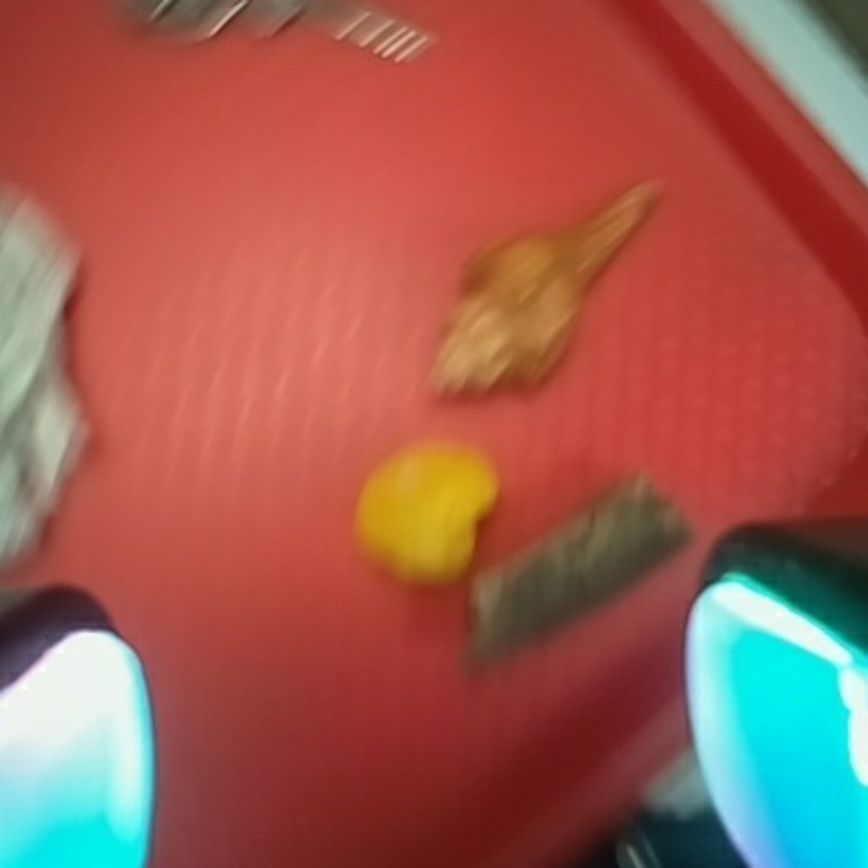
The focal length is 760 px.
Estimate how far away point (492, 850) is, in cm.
17.4
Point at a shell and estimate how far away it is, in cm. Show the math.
Pixel: (533, 295)
Edge pixels: (484, 252), (579, 311)
Span in the image = sqrt((579 - 484)**2 + (311 - 252)**2) = 112 px
True span ~ 2.7 cm
Distance = focal length * true span / span in the image = 760 * 2.7 / 112 = 18.3 cm
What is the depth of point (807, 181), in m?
0.207
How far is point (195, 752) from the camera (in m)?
0.182
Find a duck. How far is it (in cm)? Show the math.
Pixel: (426, 510)
Edge pixels: (399, 578), (450, 441)
Span in the image = sqrt((450 - 399)**2 + (578 - 441)**2) = 146 px
True span ~ 3.4 cm
Distance = focal length * true span / span in the image = 760 * 3.4 / 146 = 17.7 cm
